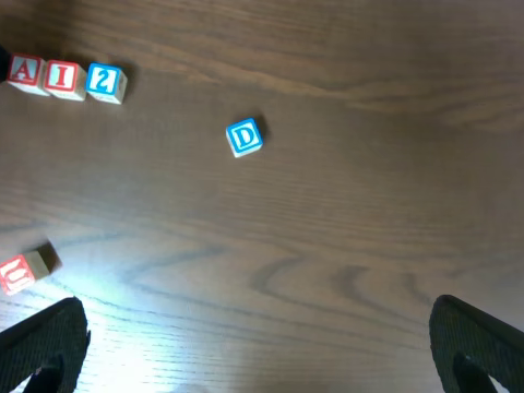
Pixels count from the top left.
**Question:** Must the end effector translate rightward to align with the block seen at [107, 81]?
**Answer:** No

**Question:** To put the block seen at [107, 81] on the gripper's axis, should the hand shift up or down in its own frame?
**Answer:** You'd move up.

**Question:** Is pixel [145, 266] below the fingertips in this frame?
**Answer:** No.

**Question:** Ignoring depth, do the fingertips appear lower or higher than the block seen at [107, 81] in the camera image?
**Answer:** The fingertips are lower in the camera image.

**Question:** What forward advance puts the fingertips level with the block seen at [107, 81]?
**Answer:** Around 29.4 centimeters to go.

